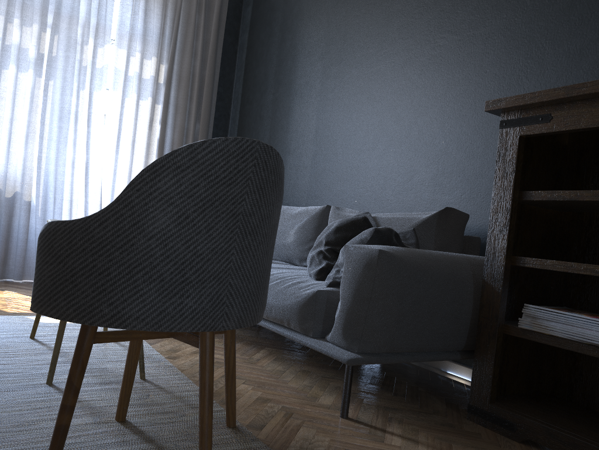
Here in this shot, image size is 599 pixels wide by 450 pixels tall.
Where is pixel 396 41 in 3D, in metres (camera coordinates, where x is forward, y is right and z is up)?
(3.09, 0.58, 1.14)

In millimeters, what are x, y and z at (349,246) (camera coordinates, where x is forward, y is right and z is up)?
(1846, 178, -49)

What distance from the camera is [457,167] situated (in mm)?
2604

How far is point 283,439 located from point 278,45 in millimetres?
3590

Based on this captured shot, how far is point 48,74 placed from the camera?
403cm

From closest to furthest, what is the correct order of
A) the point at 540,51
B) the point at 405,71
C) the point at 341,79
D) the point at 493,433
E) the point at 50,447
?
the point at 50,447
the point at 493,433
the point at 540,51
the point at 405,71
the point at 341,79

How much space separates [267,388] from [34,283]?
105 centimetres

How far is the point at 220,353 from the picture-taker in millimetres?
2462

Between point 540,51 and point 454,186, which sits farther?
point 454,186

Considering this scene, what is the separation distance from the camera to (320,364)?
97.6 inches

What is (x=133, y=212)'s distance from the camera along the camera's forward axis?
112cm

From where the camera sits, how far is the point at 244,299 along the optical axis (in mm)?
1283

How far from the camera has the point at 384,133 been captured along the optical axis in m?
3.11

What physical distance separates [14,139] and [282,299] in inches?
117

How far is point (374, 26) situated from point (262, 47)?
5.28 feet

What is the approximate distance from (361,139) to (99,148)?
2276mm

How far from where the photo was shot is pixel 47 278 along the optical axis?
3.84 feet

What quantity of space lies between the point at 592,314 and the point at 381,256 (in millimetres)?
742

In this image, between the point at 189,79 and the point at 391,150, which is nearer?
the point at 391,150

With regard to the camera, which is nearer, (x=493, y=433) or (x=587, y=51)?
(x=493, y=433)

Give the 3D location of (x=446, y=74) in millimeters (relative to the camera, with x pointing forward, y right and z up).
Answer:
(2728, 771, 833)

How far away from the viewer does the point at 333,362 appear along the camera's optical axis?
2.54 metres

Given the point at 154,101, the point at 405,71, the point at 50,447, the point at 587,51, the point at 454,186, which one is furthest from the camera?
the point at 154,101
